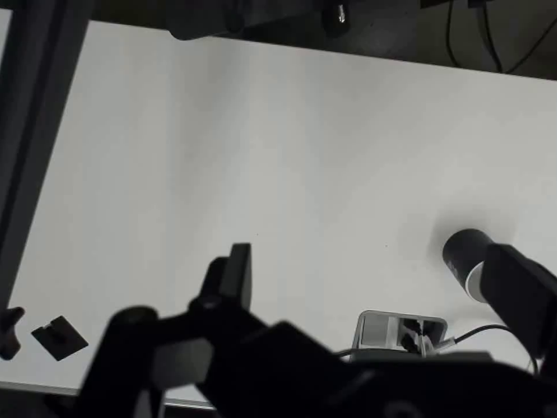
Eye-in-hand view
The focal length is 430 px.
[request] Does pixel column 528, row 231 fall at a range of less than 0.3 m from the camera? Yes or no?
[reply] no
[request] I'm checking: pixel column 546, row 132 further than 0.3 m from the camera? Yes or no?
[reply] yes
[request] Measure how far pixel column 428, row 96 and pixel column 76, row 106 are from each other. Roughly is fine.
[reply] 0.52 m
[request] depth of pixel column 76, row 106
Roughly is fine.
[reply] 0.65 m
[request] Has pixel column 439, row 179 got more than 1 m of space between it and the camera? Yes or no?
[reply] no
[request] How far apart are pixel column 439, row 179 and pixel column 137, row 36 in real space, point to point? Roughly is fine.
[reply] 0.50 m
